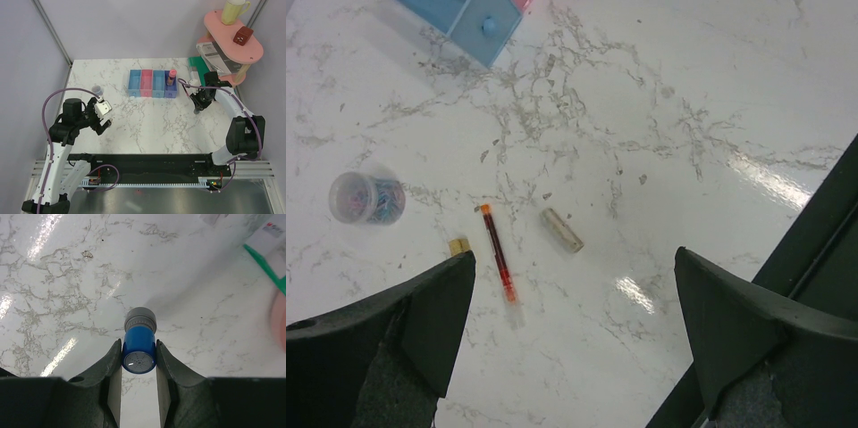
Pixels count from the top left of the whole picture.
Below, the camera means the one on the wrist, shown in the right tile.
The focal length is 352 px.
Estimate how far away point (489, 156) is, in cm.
40.3
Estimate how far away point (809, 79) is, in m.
0.325
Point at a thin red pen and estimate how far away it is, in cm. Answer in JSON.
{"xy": [499, 264], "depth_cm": 38.3}
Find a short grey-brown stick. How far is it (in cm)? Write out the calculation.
Location: (562, 230)
Endpoints: (543, 210), (578, 250)
Size in the image = √((578 − 543)² + (250 − 210)²) = 53 px
True size ≈ 5.5 cm
Depth = focal length × true size ÷ size in the image = 352 × 5.5 ÷ 53 = 36.5 cm
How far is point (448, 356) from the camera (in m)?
0.119
